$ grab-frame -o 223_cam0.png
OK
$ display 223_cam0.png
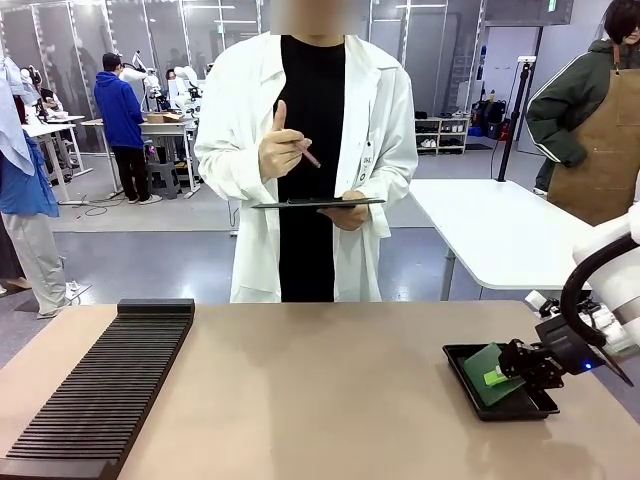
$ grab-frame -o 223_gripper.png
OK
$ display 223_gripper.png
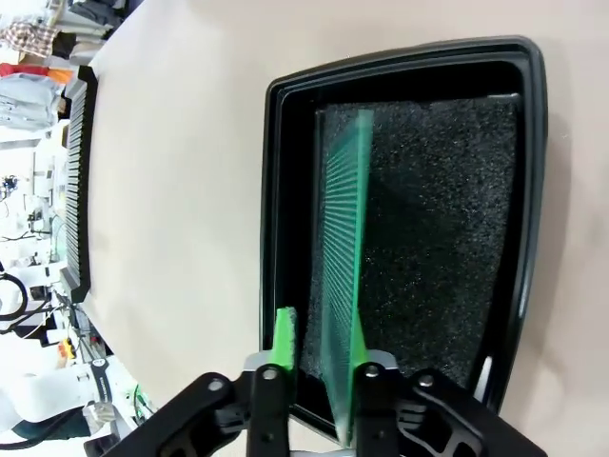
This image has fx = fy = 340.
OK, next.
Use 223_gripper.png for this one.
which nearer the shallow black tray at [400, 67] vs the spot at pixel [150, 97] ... the shallow black tray at [400, 67]
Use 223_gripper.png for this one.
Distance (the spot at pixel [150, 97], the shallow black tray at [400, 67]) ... 33.7 cm
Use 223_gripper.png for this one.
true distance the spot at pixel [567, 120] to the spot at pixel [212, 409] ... 17.1 cm
